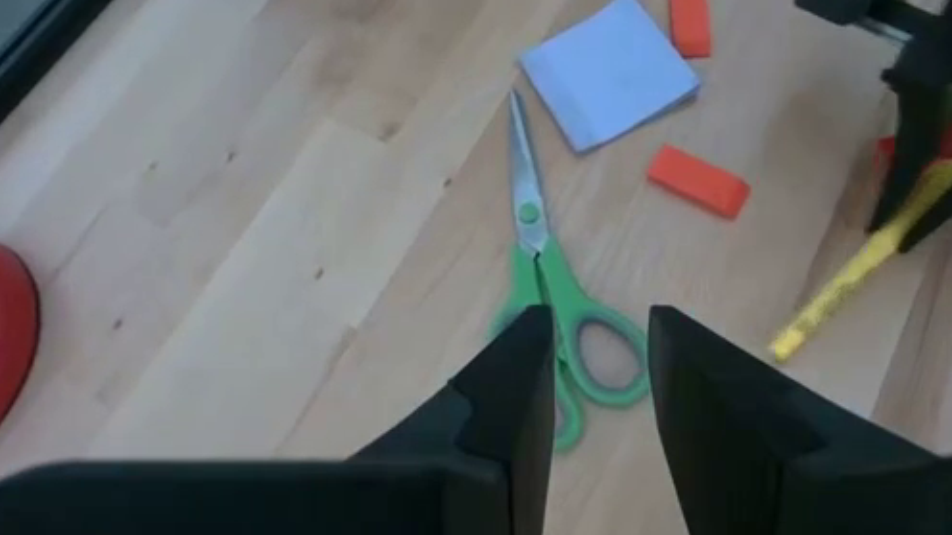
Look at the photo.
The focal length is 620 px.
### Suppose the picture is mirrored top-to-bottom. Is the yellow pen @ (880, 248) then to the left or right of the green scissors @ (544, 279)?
right

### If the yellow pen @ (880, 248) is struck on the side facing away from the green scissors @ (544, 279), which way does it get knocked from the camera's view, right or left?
left

